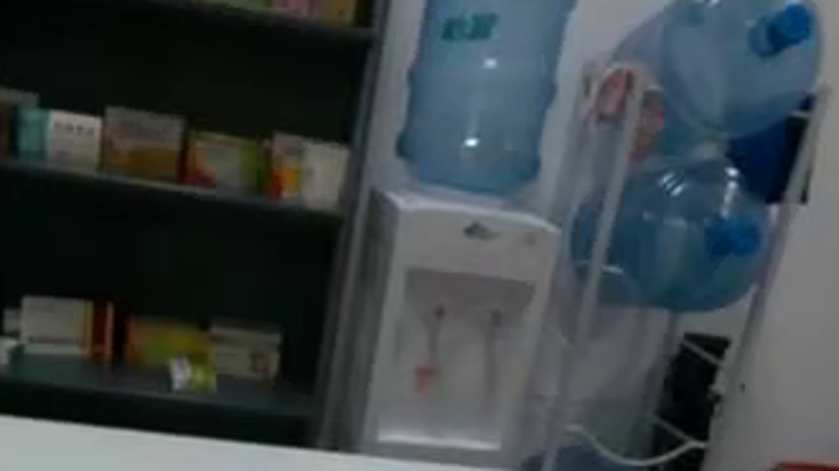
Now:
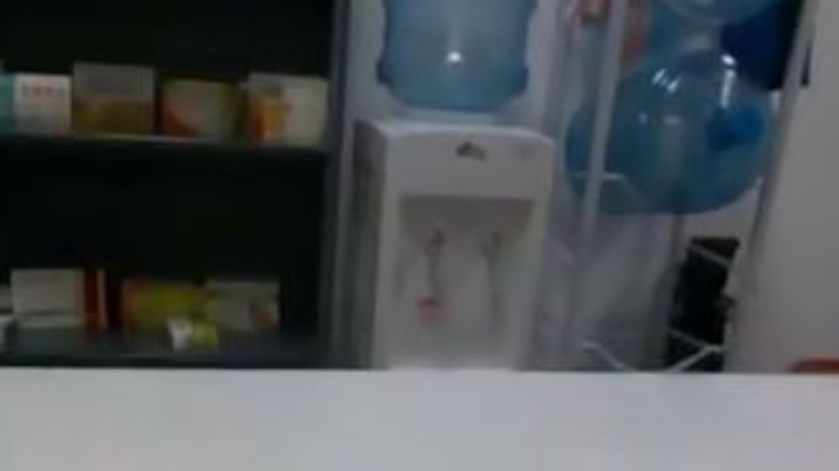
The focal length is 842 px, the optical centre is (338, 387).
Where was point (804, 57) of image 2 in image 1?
[805, 176]
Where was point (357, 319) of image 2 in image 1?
[354, 381]
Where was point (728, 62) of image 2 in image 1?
[731, 173]
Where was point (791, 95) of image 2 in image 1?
[789, 210]
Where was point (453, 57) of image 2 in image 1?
[470, 141]
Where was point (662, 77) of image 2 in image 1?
[668, 181]
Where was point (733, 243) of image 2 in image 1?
[724, 342]
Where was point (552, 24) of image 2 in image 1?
[569, 119]
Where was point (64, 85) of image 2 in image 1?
[95, 126]
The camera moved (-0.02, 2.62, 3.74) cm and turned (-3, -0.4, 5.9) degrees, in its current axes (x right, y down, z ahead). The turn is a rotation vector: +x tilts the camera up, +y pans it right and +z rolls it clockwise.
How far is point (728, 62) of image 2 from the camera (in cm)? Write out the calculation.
Match in image 1: (731, 173)
Lens distortion: small
With the camera's turn undone = (731, 173) rotated by (3, 0.4, -5.9) degrees = (718, 84)
Disparity in y = 84 - 62 = 22 px
Pixels from centre = 84 - 387 = -303 px
Depth = (focal length * move down - pixels from centre * move ahead) / disparity = (842 * 2.62 - (-303) * 3.74) / 22 = (2206.04 - (-1133.22)) / 22 = 3339.26 / 22 = 151.8 cm
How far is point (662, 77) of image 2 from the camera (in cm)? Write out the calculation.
Match in image 1: (668, 181)
Lens distortion: small
With the camera's turn undone = (668, 181) rotated by (3, 0.4, -5.9) degrees = (654, 99)
Disparity in y = 99 - 77 = 22 px
Pixels from centre = 99 - 387 = -288 px
Depth = (focal length * move down - pixels from centre * move ahead) / disparity = (842 * 2.62 - (-288) * 3.74) / 22 = (2206.04 - (-1077.12)) / 22 = 3283.16 / 22 = 149.2 cm
